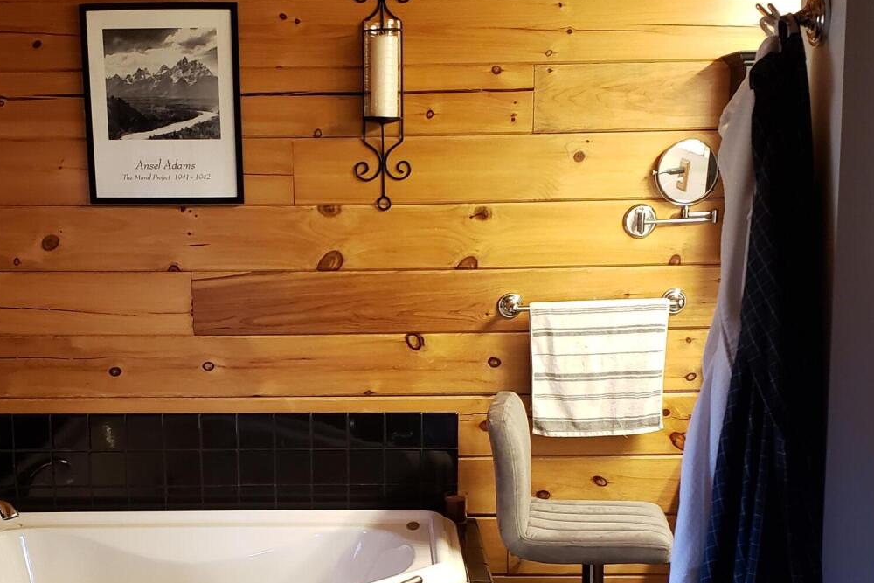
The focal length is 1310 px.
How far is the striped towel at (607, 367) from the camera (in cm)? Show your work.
Opposite edges: (530, 364), (665, 364)
Actual size ≈ 38.6 cm
Size in pixels = 665 - 530 = 135 px
Depth = focal length · actual size / size in pixels = 1310 · 38.6 / 135 = 374.6 cm
